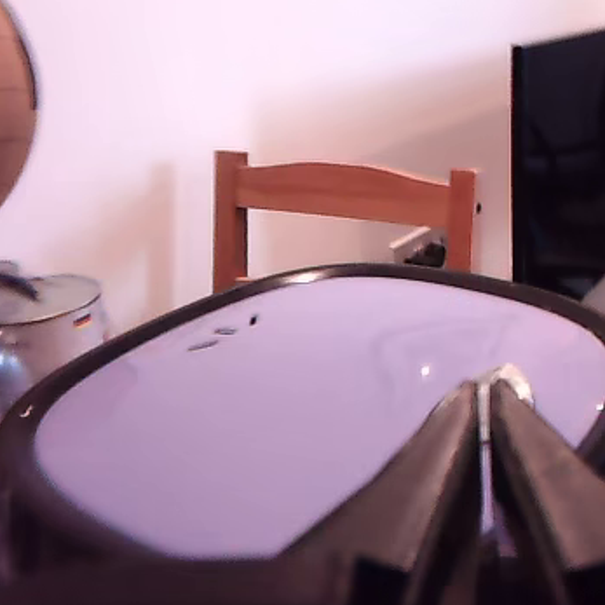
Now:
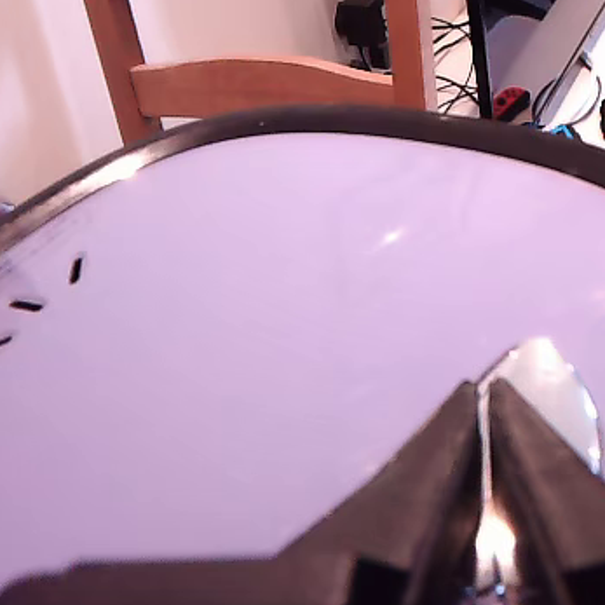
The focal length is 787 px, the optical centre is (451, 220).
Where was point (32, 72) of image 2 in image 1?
[157, 270]
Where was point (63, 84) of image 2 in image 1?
[177, 284]
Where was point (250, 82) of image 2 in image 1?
hidden
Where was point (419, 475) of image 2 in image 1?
on the gripper
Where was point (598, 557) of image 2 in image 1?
on the gripper
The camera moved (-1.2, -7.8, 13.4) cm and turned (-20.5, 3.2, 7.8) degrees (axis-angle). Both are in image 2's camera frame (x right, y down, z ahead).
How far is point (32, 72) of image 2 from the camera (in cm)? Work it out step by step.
Same point in image 1: (157, 270)
Lens distortion: small
Without the rotation = (157, 270) rotated by (20.5, -3.2, -7.8) degrees = (85, 26)
Disparity in x = 85 - 32 = 53 px
Pixels from centre = 85 - 451 = -366 px
Depth = (focal length × move right - pixels from centre × move ahead) / disparity = (787 × (-1.2) - (-366) × 13.4) / 53 = (-944.4 - (-4904.4)) / 53 = 3960 / 53 = 74.7 cm
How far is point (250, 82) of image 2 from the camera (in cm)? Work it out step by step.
Same point in image 1: hidden, so can't triangulate
Depth ≈ 70.9 cm
